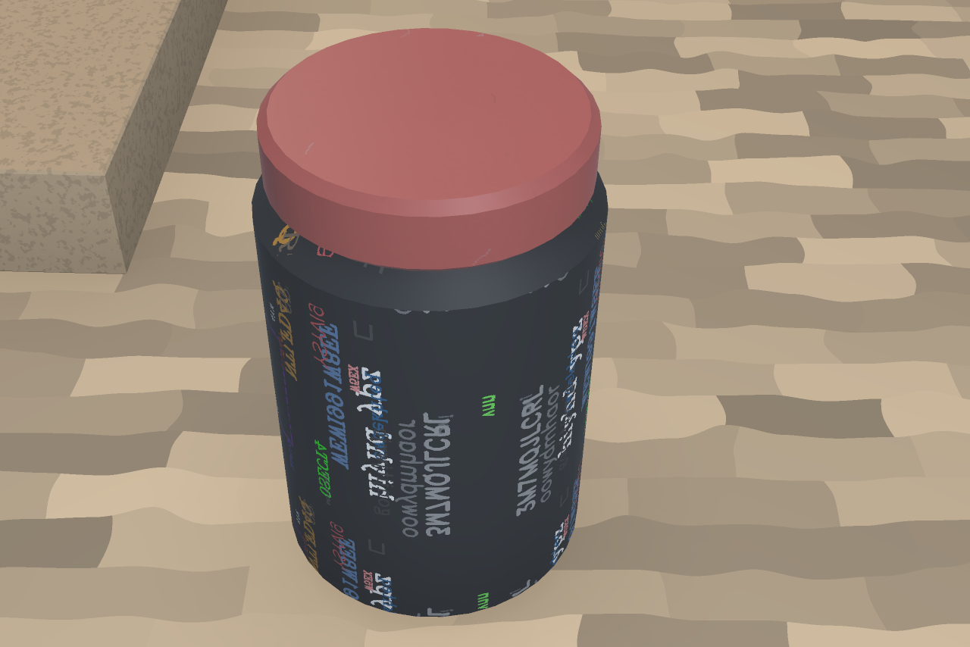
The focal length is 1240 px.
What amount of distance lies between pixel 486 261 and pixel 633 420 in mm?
126

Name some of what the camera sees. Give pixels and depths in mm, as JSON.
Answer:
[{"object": "jar", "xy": [430, 310], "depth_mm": 213}]

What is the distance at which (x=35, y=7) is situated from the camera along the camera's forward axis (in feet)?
1.359

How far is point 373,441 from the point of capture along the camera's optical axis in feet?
0.776

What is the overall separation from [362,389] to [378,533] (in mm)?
41

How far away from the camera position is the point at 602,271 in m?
0.372

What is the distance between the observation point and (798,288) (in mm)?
368

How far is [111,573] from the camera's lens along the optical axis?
28.6 cm

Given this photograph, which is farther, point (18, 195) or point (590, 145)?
point (18, 195)

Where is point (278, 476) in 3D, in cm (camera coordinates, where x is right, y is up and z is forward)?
(-5.1, -3.8, 30.9)

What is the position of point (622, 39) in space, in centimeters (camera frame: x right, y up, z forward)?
(5.3, 11.0, 48.0)

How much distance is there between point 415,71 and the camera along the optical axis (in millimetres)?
234

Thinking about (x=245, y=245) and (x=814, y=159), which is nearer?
(x=245, y=245)

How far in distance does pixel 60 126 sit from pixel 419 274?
191mm

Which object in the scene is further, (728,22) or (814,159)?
(728,22)

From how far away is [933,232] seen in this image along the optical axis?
390 millimetres

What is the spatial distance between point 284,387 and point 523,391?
0.049m

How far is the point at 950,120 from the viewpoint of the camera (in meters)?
0.440
